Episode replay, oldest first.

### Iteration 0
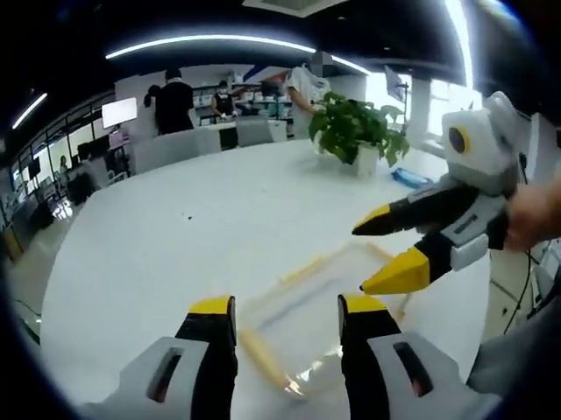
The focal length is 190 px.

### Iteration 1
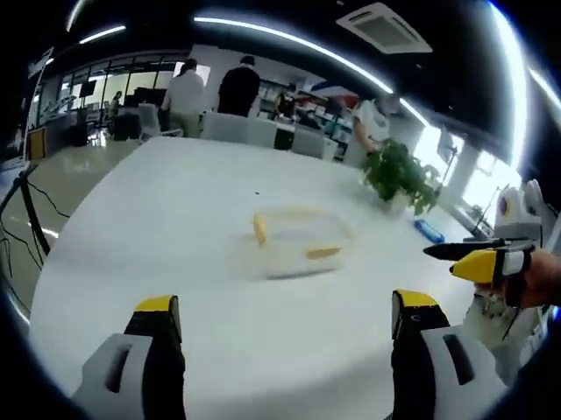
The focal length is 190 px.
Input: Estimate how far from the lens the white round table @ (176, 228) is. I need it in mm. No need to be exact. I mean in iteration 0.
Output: 354
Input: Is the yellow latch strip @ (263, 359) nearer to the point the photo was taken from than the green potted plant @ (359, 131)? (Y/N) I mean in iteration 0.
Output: Y
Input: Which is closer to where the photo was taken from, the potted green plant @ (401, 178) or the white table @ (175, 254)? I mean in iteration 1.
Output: white table
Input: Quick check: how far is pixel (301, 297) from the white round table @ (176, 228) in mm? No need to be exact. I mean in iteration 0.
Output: 298
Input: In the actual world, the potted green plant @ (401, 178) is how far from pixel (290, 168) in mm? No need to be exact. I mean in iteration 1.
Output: 488
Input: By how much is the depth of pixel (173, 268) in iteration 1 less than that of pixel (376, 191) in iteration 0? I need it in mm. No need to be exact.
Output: 288
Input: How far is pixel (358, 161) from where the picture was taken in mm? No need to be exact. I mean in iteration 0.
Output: 583
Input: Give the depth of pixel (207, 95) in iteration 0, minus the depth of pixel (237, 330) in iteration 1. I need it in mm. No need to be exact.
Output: 3632
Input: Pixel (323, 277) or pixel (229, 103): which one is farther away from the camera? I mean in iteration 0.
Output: pixel (229, 103)
